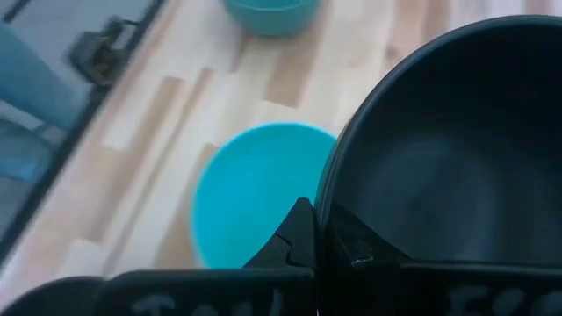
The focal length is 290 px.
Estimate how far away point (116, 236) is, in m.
0.293
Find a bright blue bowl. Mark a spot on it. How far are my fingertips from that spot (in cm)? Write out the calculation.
Where the fingertips would meet: pixel (309, 207), depth ≈ 10.9 cm
Bright blue bowl: pixel (262, 172), depth ≈ 28.2 cm
Forward = object depth - fingertip depth = 28.2 - 10.9 = 17.3 cm
Right of the fingertips ≈ -3.0 cm
Down from the fingertips ≈ -0.5 cm
Distance = sqrt(forward^2 + right^2 + down^2) = sqrt(17.3^2 + (-3.0)^2 + (-0.5)^2) = 17.6 cm
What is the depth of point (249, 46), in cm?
38.2
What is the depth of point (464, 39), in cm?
9.3
